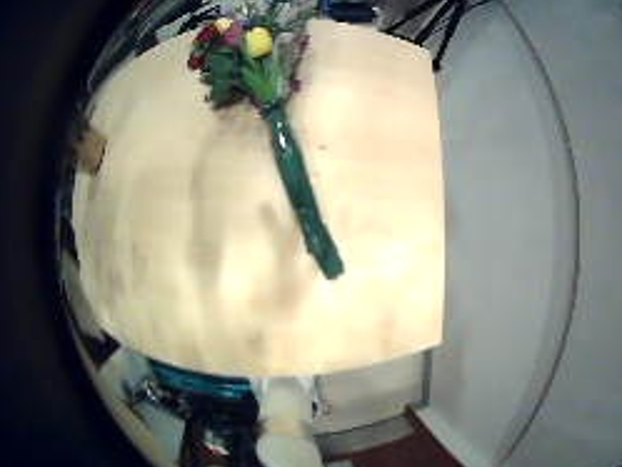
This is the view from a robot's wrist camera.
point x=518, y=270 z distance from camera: 0.41 m.
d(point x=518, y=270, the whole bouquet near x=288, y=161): 0.86 m.
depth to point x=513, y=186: 0.42 m.
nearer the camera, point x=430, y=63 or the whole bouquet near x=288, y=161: The whole bouquet near x=288, y=161.
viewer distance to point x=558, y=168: 0.22 m.
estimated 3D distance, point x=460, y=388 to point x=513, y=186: 1.16 m.
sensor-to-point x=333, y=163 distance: 0.33 m.
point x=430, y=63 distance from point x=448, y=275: 1.01 m.
